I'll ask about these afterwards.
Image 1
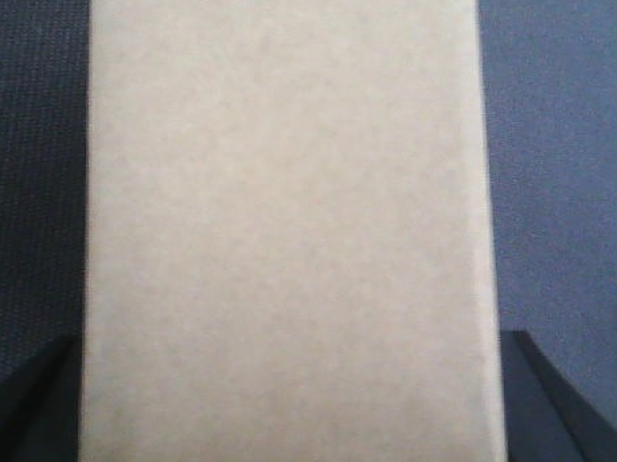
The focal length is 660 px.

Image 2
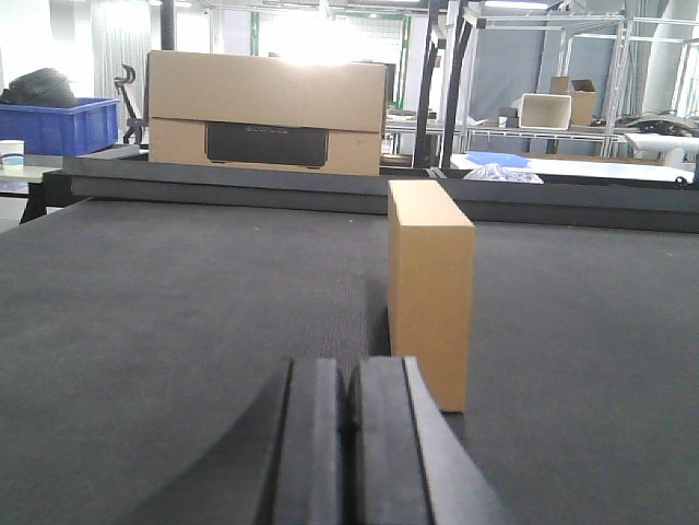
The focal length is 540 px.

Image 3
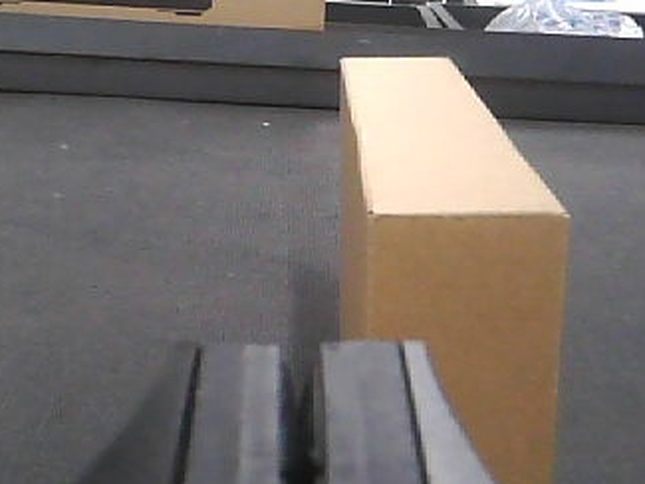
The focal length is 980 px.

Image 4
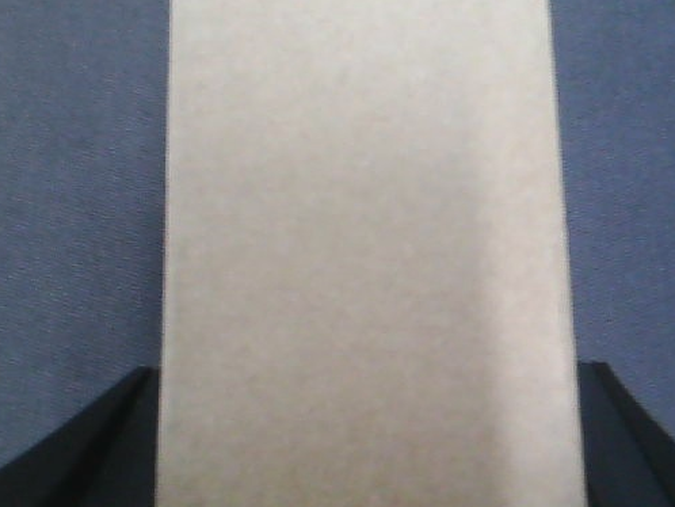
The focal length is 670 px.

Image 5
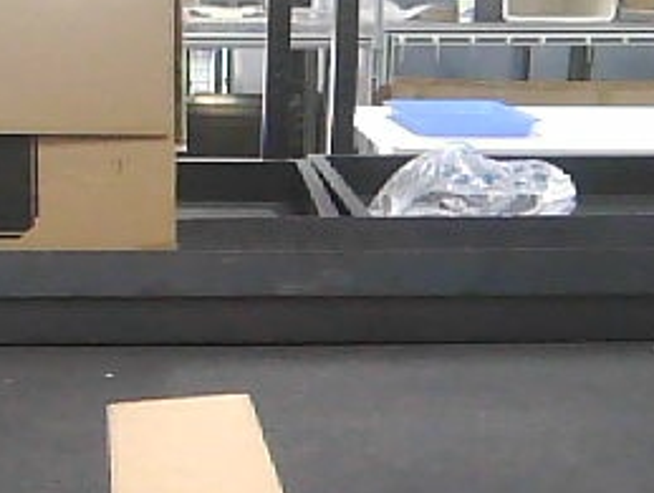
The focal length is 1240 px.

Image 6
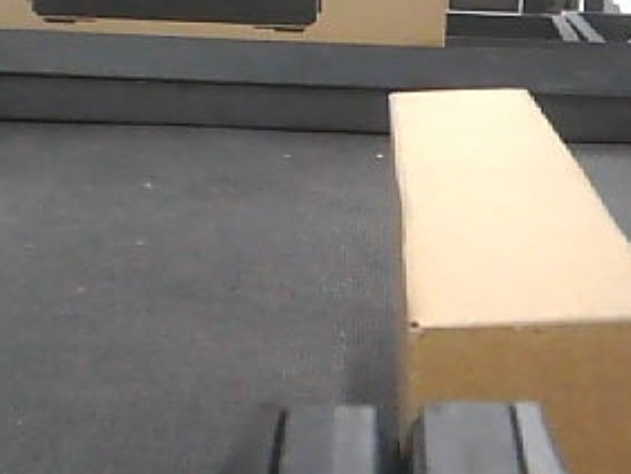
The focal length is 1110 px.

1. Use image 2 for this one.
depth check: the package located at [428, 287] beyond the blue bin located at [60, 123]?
Nope
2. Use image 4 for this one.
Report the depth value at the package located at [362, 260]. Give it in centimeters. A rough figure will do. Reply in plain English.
Maybe 8cm.
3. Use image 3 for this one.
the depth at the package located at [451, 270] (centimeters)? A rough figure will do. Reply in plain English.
Estimated at 28cm.
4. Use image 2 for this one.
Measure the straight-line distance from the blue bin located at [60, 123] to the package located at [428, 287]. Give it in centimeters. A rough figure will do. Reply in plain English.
Approximately 166cm.
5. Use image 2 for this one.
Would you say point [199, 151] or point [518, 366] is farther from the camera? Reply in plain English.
That's point [199, 151].
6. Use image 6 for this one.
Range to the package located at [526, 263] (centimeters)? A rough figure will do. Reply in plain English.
The camera is 26cm from the package located at [526, 263].
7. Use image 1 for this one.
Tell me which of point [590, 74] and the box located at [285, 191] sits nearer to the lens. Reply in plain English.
Should be the box located at [285, 191].
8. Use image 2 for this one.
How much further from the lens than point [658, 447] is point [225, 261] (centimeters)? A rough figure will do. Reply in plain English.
Point [225, 261] is farther by 36cm.
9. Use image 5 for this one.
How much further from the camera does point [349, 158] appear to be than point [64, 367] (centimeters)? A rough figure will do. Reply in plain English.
By about 106cm.
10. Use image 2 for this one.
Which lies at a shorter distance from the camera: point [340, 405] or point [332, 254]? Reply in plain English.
Point [340, 405] is nearer.
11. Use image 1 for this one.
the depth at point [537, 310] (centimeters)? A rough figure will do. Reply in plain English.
It's 29cm away.
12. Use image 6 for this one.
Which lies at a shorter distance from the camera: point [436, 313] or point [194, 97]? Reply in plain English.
Point [436, 313] is closer.
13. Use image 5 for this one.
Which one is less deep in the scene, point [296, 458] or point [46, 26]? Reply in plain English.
Point [296, 458] is closest.
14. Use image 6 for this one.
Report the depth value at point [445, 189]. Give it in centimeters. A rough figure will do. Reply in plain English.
The camera is 32cm from point [445, 189].
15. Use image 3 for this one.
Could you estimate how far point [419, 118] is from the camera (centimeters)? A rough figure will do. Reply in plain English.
That's 36cm.
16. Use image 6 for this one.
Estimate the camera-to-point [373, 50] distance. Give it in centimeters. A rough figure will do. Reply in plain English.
The depth is 93cm.
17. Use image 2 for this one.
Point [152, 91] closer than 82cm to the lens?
Nope
